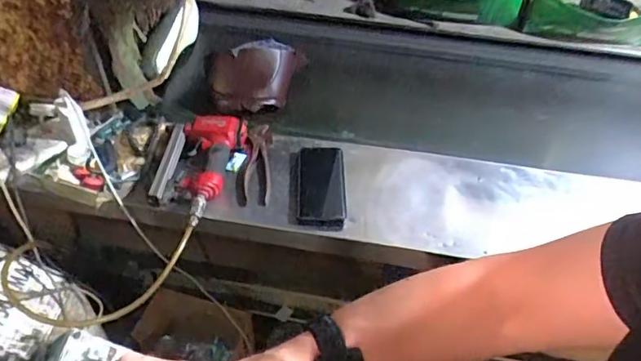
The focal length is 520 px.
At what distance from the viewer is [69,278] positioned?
92.2cm

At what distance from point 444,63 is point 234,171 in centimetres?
47.8

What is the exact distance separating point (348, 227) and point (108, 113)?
1.620ft

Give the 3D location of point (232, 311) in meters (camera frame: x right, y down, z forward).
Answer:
(-0.187, 0.280, 1.118)

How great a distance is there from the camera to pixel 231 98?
974 millimetres

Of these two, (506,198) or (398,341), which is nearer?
(398,341)

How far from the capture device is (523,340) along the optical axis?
394mm

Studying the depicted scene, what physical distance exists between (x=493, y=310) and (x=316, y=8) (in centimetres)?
87.1

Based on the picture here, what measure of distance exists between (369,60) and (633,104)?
1.751 feet

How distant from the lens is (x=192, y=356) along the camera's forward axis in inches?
48.31

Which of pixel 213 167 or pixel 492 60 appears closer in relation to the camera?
pixel 213 167

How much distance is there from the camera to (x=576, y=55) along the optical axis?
1009 millimetres

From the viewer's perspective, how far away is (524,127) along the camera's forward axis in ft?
3.54

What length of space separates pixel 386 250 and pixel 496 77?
46.4 centimetres

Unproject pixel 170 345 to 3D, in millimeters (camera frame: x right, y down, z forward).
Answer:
(-351, 384, 1222)

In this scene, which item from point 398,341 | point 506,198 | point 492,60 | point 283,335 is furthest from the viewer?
point 283,335

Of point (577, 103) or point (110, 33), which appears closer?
point (110, 33)

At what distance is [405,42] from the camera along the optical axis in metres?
1.08

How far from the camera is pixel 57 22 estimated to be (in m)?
0.85

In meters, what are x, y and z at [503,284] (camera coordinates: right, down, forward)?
(0.134, 0.076, 0.384)

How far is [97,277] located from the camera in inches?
51.75

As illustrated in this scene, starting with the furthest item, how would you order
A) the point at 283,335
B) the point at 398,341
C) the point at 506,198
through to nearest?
the point at 283,335 → the point at 506,198 → the point at 398,341

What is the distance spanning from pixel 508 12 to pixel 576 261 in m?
0.80
